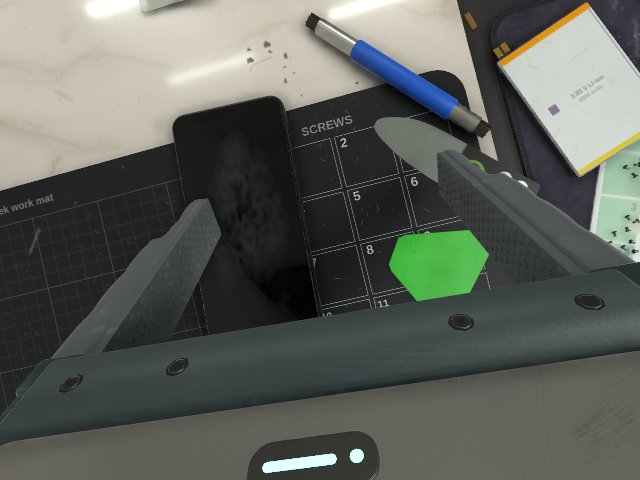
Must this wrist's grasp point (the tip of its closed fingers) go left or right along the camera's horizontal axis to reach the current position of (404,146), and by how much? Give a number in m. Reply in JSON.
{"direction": "right", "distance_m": 0.052}

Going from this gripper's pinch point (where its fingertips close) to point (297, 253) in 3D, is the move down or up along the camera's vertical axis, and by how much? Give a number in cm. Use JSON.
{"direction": "down", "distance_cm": 3.4}

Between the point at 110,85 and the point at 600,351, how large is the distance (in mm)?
297

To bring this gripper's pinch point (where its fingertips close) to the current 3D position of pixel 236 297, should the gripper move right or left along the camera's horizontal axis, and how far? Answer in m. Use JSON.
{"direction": "left", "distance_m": 0.056}

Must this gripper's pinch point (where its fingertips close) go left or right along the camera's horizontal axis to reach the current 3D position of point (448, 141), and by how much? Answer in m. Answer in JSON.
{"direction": "right", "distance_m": 0.079}

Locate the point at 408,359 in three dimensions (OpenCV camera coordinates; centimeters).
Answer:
(1.6, 2.2, 6.6)

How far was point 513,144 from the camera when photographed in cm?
23.5

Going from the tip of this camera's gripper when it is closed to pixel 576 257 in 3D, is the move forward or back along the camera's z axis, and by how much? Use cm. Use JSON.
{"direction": "back", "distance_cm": 11.0}

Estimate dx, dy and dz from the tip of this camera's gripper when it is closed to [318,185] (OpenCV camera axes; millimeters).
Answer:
(-3, -10, 28)

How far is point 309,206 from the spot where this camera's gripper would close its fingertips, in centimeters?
3.0

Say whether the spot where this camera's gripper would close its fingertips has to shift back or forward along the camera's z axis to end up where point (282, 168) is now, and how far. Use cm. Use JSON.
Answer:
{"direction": "forward", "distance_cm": 2.3}

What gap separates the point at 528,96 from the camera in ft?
0.743

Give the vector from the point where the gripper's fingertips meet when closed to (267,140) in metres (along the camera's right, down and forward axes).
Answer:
(-0.035, -0.038, 0.024)

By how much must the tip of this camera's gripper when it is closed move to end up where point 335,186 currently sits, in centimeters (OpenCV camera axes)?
(0.8, -0.9, 2.7)

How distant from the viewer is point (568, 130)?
0.735 ft

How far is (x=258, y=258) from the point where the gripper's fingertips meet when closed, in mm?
61

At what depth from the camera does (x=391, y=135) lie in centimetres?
23.0

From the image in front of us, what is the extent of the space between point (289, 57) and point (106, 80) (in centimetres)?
12.8

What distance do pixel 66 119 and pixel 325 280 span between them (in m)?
0.212

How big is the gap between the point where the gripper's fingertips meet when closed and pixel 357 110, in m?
0.067
